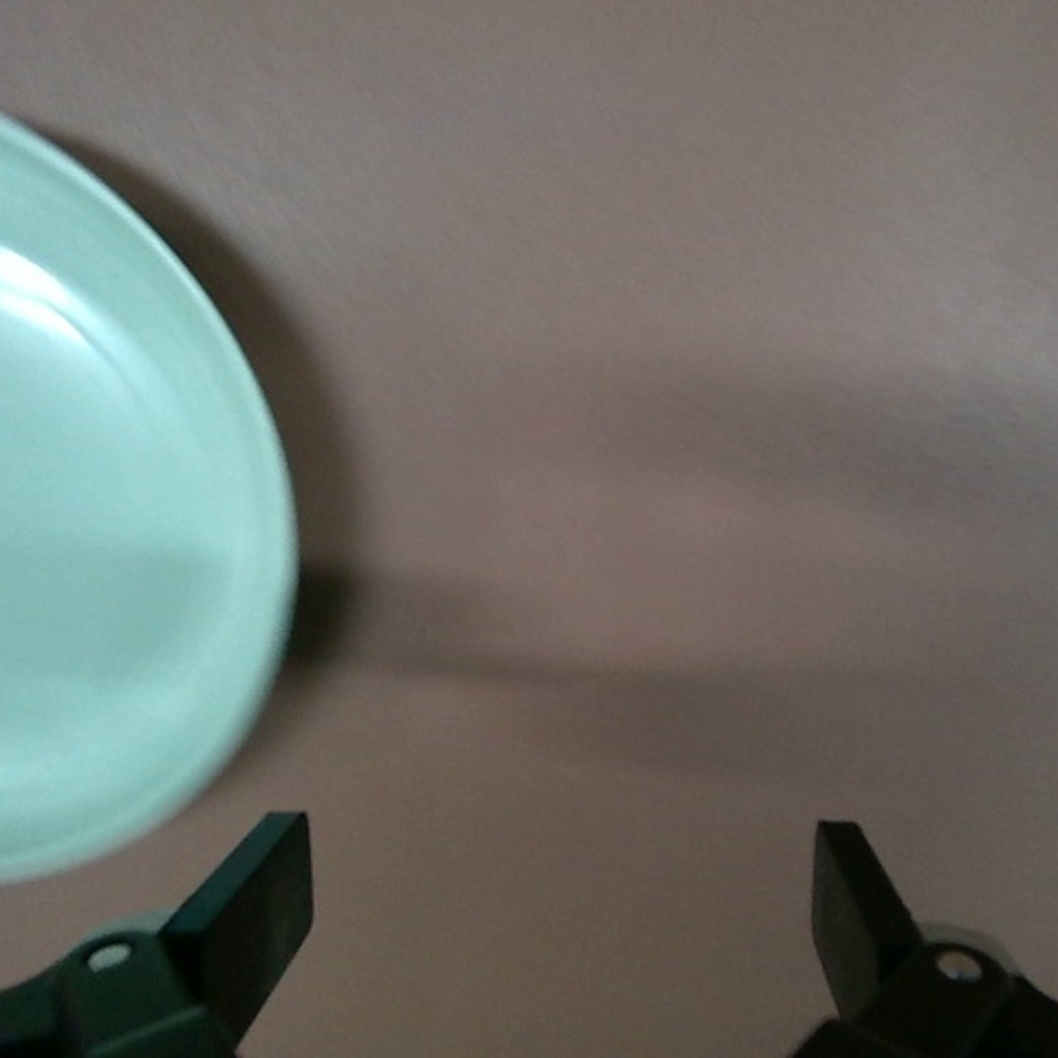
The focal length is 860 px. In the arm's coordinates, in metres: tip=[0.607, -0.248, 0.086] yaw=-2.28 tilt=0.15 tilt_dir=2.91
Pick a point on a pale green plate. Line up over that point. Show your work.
Pale green plate: pixel (104, 538)
Going straight down, the gripper lands at: (560, 681)
Gap right in the image: about -0.121 m
Gap up in the image: about 0.049 m
Image right, in the arm's axes = (cos(yaw), sin(yaw)) = (cos(-2.28), sin(-2.28)) = (-0.651, -0.759)
Image up, in the arm's axes = (-sin(yaw), cos(yaw)) = (0.759, -0.651)
Move = gap right * image right + gap up * image up = -0.121 * (-0.651, -0.759) + 0.049 * (0.759, -0.651) = (0.116, 0.060) m
Goal = tip + move = (0.607, -0.248) + (0.116, 0.060) = (0.723, -0.188) m
Length of the move = sqrt(0.116^2 + 0.060^2) = 0.131 m
Lined up before the move (within 0.02 m)? 0.131 >= 0.02, so no
